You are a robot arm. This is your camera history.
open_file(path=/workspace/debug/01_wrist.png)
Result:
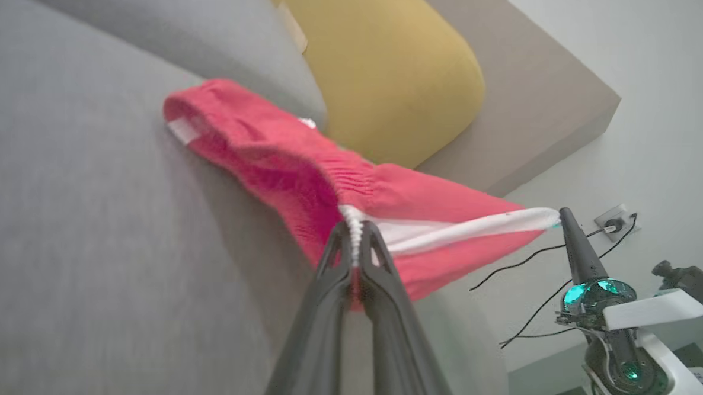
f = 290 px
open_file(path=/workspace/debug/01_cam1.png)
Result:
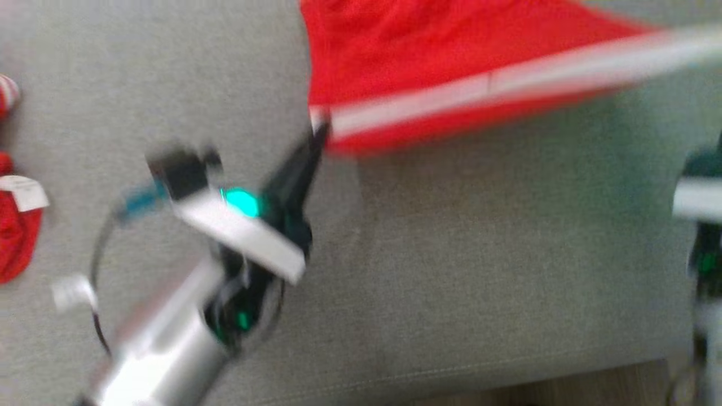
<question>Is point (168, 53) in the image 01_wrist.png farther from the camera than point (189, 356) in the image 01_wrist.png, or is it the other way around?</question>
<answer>point (168, 53) in the image 01_wrist.png</answer>
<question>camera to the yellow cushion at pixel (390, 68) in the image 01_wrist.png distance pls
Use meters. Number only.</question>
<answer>0.694</answer>
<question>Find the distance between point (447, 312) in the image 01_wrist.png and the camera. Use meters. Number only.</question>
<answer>0.390</answer>
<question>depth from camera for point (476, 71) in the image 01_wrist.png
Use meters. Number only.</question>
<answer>0.705</answer>
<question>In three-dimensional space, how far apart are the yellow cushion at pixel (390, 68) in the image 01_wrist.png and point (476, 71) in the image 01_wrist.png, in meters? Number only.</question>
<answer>0.212</answer>
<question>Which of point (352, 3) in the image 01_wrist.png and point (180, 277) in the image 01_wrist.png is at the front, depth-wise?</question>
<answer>point (180, 277) in the image 01_wrist.png</answer>
